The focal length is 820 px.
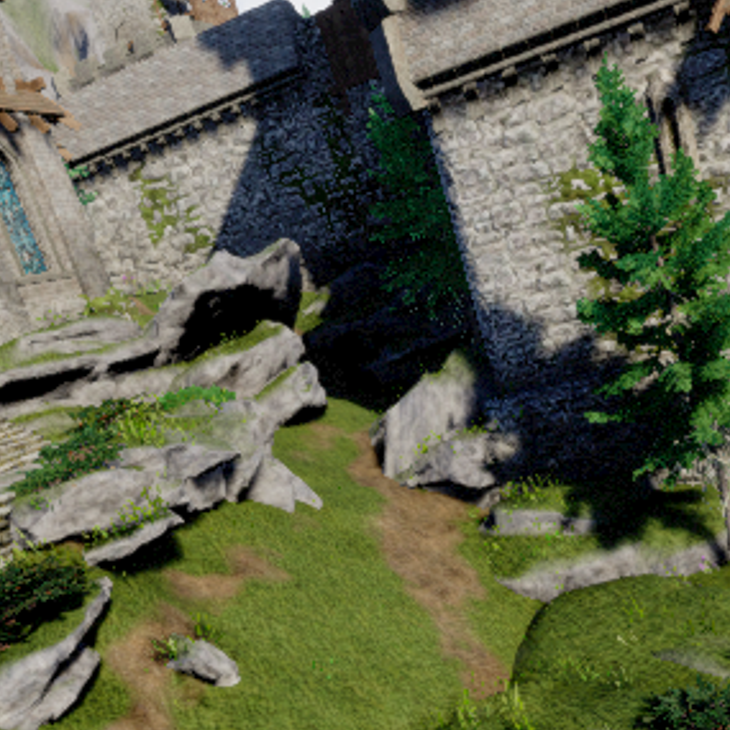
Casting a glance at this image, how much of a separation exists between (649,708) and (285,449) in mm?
13819

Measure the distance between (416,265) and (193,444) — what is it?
14.5 m

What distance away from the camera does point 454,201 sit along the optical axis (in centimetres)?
2234

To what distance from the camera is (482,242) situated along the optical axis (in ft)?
72.7

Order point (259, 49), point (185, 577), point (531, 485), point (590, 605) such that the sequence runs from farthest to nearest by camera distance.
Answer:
point (259, 49) → point (531, 485) → point (590, 605) → point (185, 577)

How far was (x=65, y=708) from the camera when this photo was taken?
1196 centimetres

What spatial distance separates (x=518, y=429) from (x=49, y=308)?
48.7ft

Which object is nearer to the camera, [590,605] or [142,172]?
[590,605]

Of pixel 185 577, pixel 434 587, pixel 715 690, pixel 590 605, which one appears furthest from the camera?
pixel 434 587

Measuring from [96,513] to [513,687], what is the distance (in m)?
8.78

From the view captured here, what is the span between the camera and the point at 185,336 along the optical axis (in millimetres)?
26860

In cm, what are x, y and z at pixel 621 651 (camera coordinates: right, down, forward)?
(518, 582, 1549)

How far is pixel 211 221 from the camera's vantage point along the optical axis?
1568 inches

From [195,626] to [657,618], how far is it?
9.25 m

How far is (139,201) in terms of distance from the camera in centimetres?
4095

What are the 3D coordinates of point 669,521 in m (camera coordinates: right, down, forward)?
(7.36, 3.83, 18.93)

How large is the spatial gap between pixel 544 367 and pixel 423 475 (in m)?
4.42

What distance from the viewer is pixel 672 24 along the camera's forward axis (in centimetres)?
1970

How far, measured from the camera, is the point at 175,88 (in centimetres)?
3856

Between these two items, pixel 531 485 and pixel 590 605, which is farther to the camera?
pixel 531 485

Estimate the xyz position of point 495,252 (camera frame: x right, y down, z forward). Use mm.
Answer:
(3491, -2742, 22098)

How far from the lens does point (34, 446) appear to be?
21933mm

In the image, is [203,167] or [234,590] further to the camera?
[203,167]
